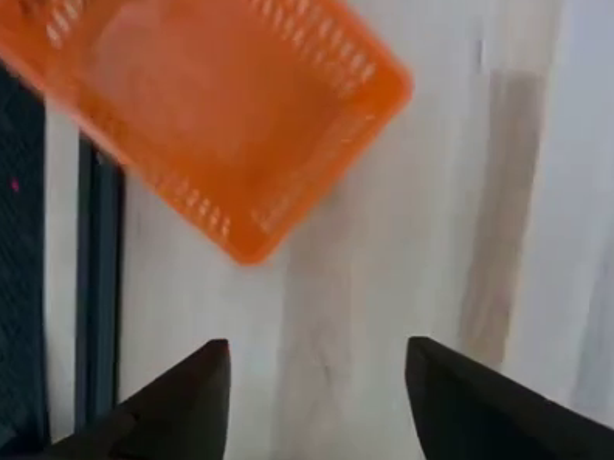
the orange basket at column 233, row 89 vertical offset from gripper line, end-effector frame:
57 millimetres up
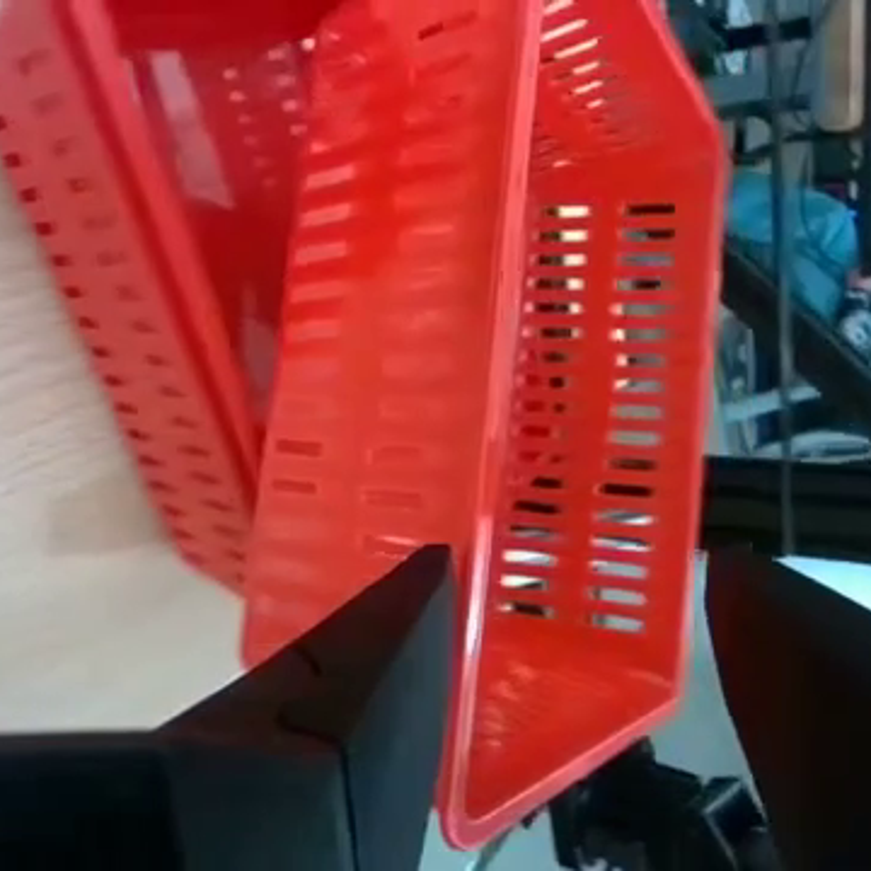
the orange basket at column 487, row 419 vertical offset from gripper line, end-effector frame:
19 millimetres up
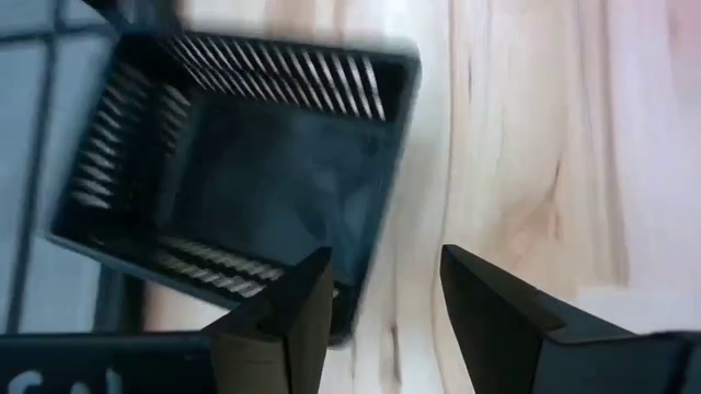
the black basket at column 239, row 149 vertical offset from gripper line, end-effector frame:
13 millimetres up
